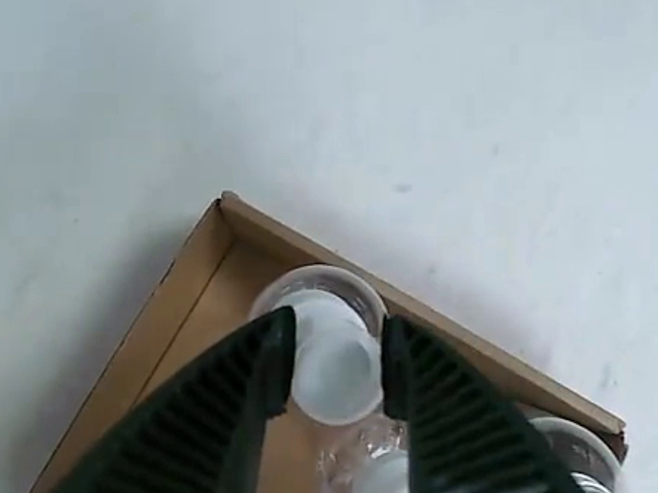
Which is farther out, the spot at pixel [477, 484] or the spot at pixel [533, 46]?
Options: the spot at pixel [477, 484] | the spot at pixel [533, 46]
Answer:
the spot at pixel [533, 46]
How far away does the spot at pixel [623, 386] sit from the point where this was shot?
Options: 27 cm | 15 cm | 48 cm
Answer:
27 cm
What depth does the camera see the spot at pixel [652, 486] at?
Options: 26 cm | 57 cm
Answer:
26 cm
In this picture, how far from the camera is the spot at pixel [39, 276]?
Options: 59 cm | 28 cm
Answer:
28 cm
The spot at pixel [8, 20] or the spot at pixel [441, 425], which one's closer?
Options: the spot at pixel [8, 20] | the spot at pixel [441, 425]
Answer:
the spot at pixel [441, 425]
